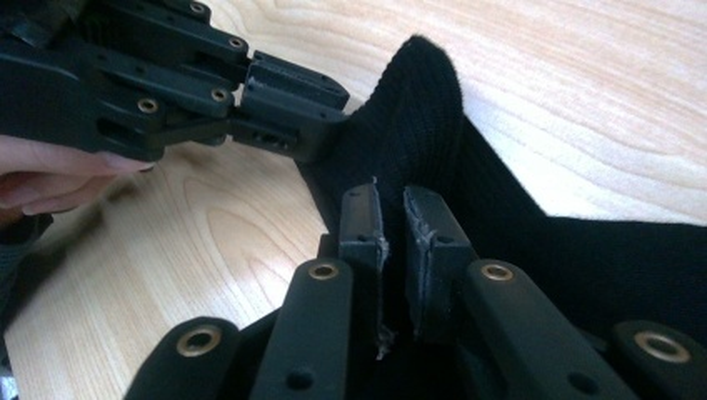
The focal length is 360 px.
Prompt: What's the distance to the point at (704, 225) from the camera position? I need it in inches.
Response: 4.2 in

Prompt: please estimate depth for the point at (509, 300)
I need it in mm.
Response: 61 mm

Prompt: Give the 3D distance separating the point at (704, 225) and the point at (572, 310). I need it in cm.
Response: 5.4 cm

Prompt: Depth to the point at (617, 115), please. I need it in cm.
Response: 13.5 cm

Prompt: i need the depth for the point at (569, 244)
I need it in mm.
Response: 100 mm

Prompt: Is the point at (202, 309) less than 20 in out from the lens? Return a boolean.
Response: True

